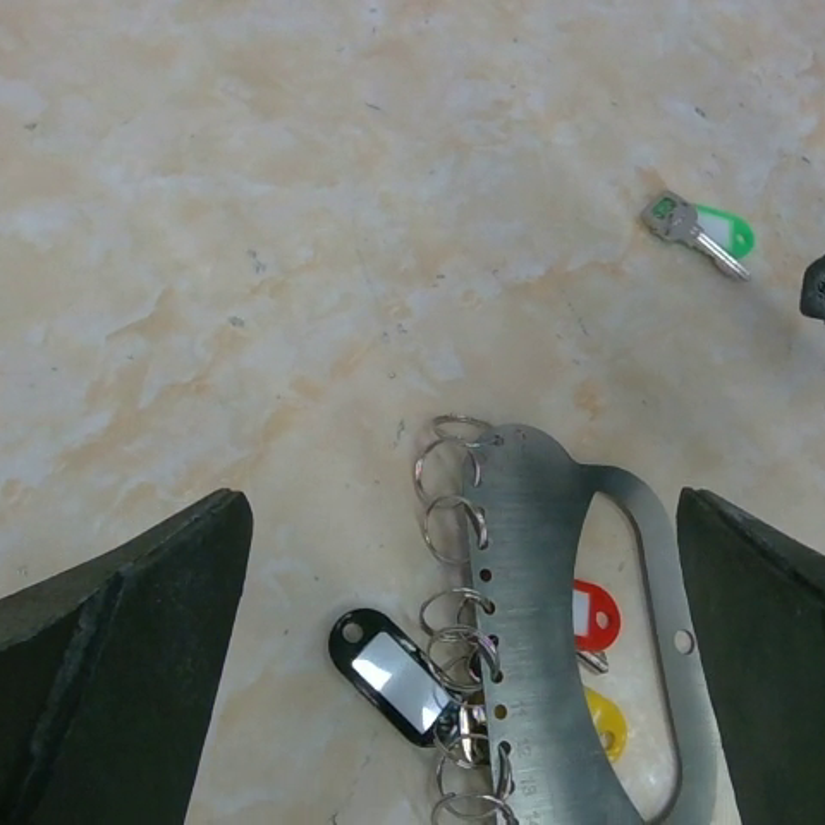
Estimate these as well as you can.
### What lateral offset do the fingertips have to make up to be aligned with the black tag located at x=397, y=679 (cm)? Format: JSON Use signs: + is right.
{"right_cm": -2.0}

### Lateral offset, tool tip to the yellow tag located at x=605, y=724 (cm)? Format: JSON Count right as positive.
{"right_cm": 4.5}

### Can you confirm the green-tagged key located at x=703, y=232 lies to the right of the end effector? Format: JSON
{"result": true}

### How far is the green-tagged key located at x=703, y=232 in front of your fingers, counting only the direction they point (cm)? Format: JSON
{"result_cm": 18.5}

